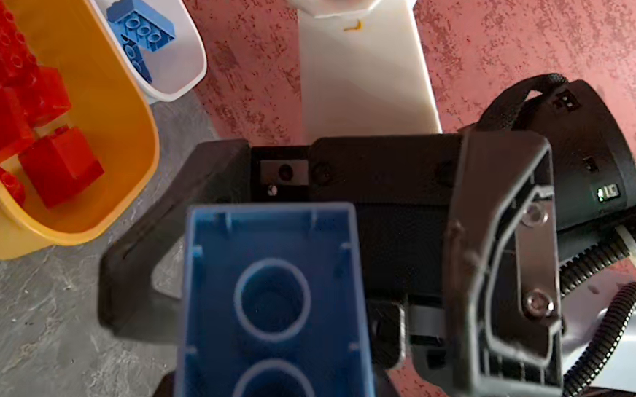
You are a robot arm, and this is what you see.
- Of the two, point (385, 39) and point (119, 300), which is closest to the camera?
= point (119, 300)
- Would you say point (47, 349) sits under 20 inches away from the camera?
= yes
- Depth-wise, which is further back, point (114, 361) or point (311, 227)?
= point (114, 361)
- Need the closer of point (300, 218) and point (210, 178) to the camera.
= point (300, 218)
